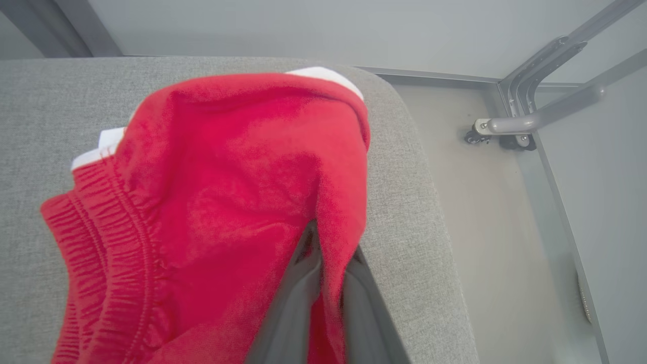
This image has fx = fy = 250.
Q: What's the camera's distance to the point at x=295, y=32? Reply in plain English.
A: Approximately 20.1 in.
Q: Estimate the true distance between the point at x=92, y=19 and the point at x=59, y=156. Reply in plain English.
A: ~15.8 in
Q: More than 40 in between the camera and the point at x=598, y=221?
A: No
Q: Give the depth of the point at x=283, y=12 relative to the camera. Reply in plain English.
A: Depth: 18.1 in.
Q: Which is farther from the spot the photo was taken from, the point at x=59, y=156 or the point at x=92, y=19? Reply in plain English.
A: The point at x=92, y=19 is the farther one.
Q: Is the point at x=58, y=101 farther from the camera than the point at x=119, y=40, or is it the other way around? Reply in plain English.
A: It's the point at x=119, y=40.
